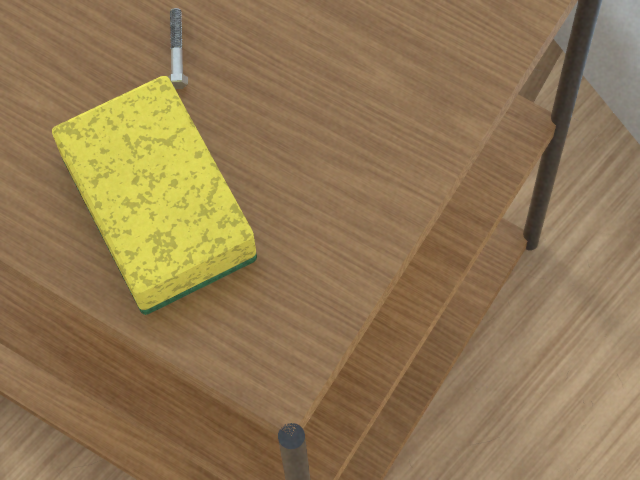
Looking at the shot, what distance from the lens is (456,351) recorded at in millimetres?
1239

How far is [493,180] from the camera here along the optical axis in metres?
1.068

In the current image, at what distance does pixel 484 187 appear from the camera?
1.067 metres

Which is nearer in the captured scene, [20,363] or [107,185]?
[107,185]

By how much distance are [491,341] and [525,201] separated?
11.3 cm

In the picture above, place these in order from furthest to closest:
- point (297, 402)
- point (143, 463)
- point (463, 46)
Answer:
point (143, 463) > point (463, 46) > point (297, 402)

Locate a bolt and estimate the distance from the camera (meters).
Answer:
(176, 50), 0.873 meters

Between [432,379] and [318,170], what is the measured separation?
407 mm

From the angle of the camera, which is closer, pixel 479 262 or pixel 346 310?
pixel 346 310

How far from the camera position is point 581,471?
4.013 ft

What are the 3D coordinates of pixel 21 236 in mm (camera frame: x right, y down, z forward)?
(-145, -2, 847)

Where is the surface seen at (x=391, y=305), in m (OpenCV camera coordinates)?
(0.043, 0.039, 1.041)

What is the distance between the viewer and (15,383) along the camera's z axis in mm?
1238

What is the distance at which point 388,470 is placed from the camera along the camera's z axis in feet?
4.020

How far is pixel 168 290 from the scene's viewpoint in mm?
815

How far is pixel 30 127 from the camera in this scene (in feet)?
2.846

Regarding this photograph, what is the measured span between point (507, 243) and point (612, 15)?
0.180m

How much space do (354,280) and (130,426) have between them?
43.2 cm
